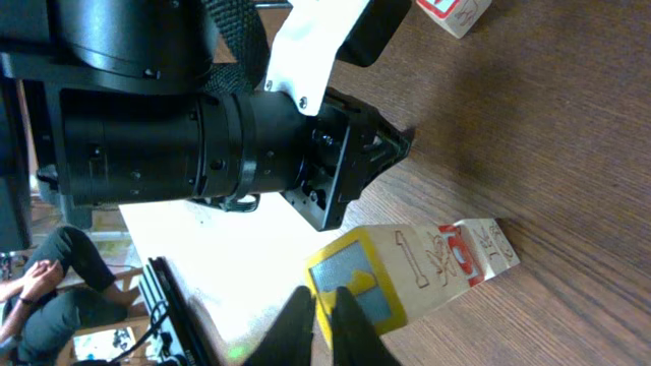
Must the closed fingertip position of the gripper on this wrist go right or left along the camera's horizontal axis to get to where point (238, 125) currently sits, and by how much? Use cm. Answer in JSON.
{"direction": "left", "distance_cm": 3.9}

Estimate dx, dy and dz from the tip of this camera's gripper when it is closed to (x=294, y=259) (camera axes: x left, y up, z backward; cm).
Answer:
(2.7, -4.2, -22.9)

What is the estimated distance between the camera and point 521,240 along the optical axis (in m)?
0.198

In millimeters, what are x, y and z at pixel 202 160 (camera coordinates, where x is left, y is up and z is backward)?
(53, 10, -146)

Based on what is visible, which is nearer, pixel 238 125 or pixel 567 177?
pixel 238 125

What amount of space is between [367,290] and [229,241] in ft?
1.073

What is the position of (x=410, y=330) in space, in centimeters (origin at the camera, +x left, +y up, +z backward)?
(-6.4, -10.9, -24.0)

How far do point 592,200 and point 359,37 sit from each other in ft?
0.501

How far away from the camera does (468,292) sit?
0.708 ft

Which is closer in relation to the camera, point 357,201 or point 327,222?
point 327,222

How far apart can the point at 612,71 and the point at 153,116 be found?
23.1cm

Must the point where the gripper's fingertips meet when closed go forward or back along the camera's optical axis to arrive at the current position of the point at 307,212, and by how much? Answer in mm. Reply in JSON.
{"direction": "forward", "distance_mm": 88}

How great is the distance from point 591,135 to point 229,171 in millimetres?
194

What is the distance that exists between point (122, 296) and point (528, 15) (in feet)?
6.094

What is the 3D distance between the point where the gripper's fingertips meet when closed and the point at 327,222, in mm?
80

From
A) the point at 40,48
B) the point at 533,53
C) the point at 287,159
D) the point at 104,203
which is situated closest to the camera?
the point at 40,48

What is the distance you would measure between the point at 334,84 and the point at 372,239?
0.230 meters

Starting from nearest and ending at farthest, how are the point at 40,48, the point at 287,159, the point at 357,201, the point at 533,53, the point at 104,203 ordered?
the point at 40,48 < the point at 104,203 < the point at 287,159 < the point at 533,53 < the point at 357,201

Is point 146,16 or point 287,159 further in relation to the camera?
point 287,159

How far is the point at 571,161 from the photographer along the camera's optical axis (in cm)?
18.4

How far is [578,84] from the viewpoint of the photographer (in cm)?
18.5

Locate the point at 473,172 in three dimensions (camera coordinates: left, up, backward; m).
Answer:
(-0.101, 0.006, -0.219)

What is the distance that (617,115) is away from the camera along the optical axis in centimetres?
17.3

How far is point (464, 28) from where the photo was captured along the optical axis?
227 mm

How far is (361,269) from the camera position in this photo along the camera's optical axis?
0.335ft

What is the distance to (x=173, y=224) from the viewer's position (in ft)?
1.642

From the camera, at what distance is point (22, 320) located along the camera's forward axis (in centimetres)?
124.9
